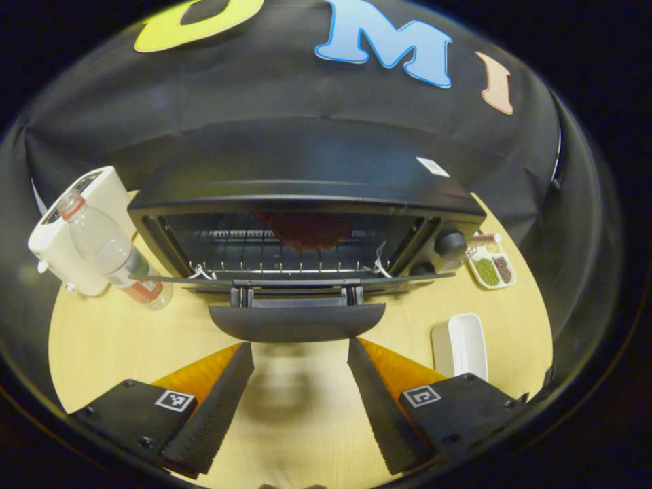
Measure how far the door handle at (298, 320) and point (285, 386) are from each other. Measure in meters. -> 0.150 meters.
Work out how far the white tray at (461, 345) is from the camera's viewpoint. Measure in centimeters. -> 24.6 centimeters.
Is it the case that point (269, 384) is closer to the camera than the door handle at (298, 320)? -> Nope.
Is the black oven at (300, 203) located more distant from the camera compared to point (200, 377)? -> Yep.
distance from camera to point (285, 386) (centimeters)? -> 19.1 centimeters.
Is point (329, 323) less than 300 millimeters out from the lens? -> Yep.
